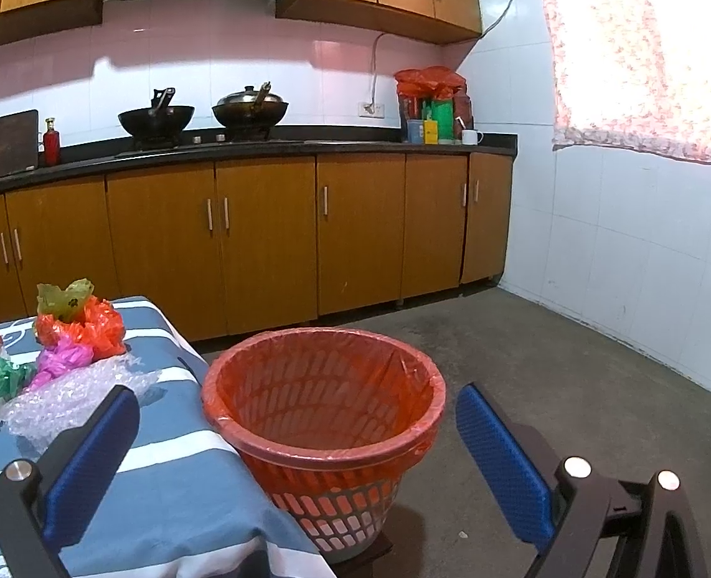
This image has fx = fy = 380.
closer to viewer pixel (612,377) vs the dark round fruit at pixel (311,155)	No dark round fruit in this image
farther from camera (pixel (55,448) vs pixel (350,557))	Pixel (350,557)
